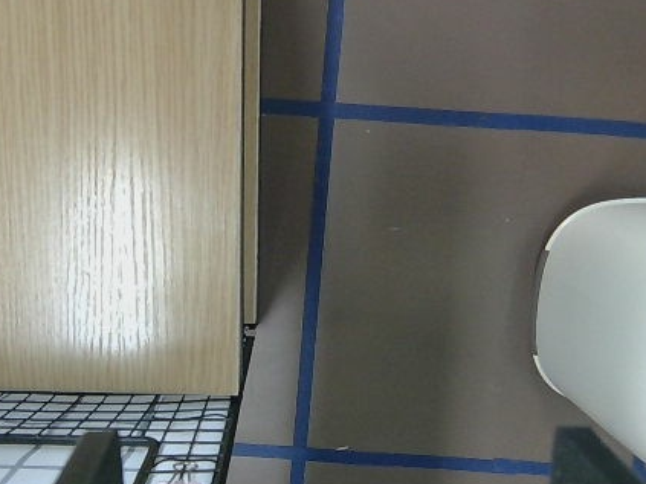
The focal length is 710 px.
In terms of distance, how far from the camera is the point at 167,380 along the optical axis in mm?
446

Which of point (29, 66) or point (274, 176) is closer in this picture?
point (29, 66)

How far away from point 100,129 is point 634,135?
1.125ft

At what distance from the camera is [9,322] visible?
0.416 metres

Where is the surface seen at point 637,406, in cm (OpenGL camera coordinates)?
(15.4, -8.1, -35.4)

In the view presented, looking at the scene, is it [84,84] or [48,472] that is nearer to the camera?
[48,472]

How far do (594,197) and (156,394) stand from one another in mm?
316

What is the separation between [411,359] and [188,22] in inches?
10.34

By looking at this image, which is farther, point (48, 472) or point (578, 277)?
point (578, 277)

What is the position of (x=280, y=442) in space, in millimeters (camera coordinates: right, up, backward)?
(-30, -139, -484)

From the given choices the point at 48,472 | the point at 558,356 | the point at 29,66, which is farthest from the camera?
the point at 558,356

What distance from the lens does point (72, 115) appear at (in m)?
0.411

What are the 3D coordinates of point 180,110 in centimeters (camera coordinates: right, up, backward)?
(-8.8, 8.1, -43.5)

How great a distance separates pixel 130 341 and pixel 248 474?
13.0cm

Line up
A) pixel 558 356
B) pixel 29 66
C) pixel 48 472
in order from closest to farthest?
pixel 48 472
pixel 29 66
pixel 558 356

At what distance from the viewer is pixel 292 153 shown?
0.467m

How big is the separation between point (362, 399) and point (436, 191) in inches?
5.89

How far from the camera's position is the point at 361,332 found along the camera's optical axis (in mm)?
480

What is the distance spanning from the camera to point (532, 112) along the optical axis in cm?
47.7

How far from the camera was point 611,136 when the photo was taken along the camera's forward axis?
48.0 centimetres

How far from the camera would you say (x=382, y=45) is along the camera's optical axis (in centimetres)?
46.9

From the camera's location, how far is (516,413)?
0.490 metres

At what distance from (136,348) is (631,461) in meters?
0.348
